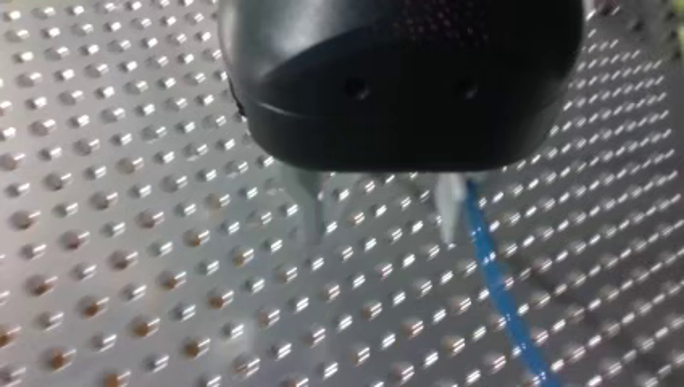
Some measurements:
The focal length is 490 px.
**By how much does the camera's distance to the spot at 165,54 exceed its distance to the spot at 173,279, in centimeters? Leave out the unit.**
5.8

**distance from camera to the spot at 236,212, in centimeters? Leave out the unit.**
21.8

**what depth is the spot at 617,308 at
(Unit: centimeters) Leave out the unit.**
25.3

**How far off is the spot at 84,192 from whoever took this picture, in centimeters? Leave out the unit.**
20.2

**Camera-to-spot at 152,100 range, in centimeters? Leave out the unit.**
23.6

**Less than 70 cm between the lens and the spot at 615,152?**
yes

